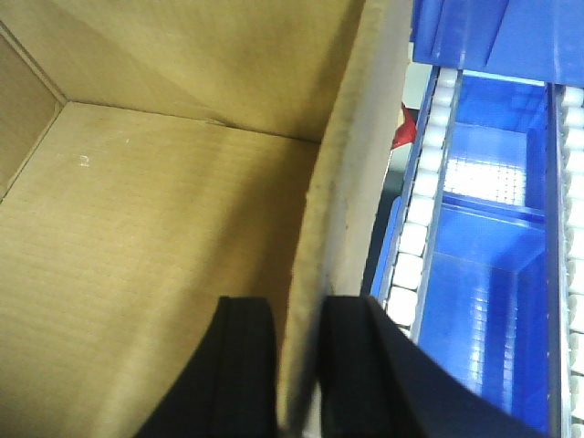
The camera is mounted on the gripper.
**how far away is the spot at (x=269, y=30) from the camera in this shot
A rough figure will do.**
0.24 meters

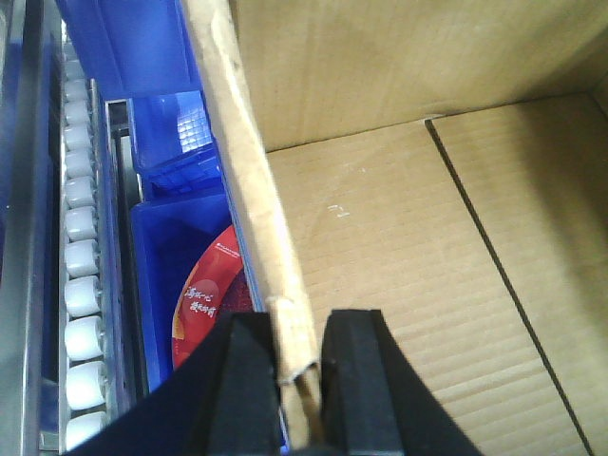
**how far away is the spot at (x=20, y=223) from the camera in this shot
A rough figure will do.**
0.38 meters

